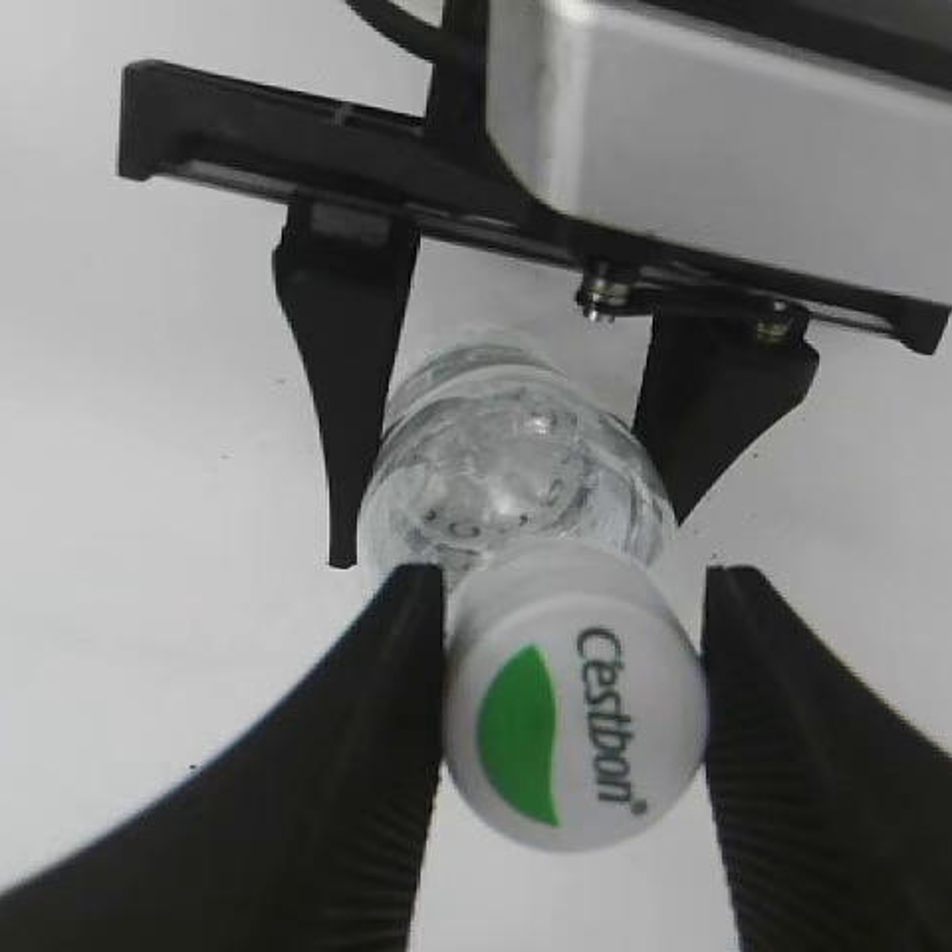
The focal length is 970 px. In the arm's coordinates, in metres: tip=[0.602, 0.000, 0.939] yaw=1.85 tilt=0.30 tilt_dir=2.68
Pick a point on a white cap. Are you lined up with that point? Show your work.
White cap: pixel (574, 699)
Where the gripper would land: (578, 643)
Gap right in the image ≈ -0.005 m
Gap up in the image ≈ 0.001 m
Image right, in the arm's axes = (cos(yaw), sin(yaw)) = (cos(1.85), sin(1.85)) = (-0.276, 0.961)
Image up, in the arm's axes = (-sin(yaw), cos(yaw)) = (-0.961, -0.276)
Move = gap right × image right + gap up × image up = -0.005 × (-0.276, 0.961) + 0.001 × (-0.961, -0.276) = (0.000, -0.005) m
Goal = tip + move = (0.602, 0.000) + (0.000, -0.005) = (0.602, -0.005) m
Distance to move = √(0.000² + (-0.005)²) = 0.005 m
Lined up (within 0.02 m)? 0.005 < 0.02, so yes
